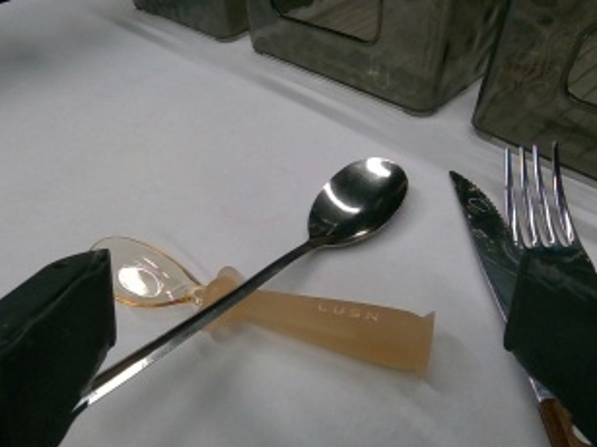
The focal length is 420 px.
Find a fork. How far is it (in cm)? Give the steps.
Position in the image: (543, 232)
Endpoints: (508, 220), (566, 203)
Apparent size = sqrt((566 - 508)^2 + (220 - 203)^2) = 60 px
True size ≈ 2.4 cm
Distance from the camera = focal length * true size / apparent size = 420 * 2.4 / 60 = 16.8 cm
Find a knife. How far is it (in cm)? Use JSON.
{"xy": [498, 253], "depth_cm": 15.8}
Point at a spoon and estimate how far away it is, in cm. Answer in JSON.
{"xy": [358, 199], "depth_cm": 17.8}
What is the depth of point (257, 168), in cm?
21.3
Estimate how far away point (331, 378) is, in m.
0.14
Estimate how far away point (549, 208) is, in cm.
16.9
